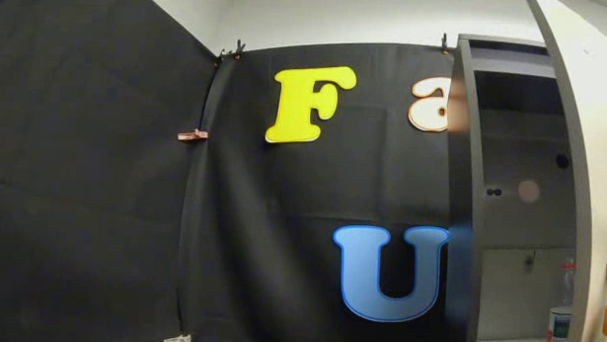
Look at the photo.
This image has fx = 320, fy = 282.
Which object lies further away from the lens, pixel [358, 140] or the cabinet @ [524, 191]?
pixel [358, 140]
From the camera, how far is pixel [362, 179], in metres? Round it.
0.87
Could you check which is nearer to the camera, pixel [493, 109] or pixel [535, 35]?
pixel [493, 109]
Does the camera see pixel [389, 278] from a shorter distance than pixel [360, 49]?
Yes
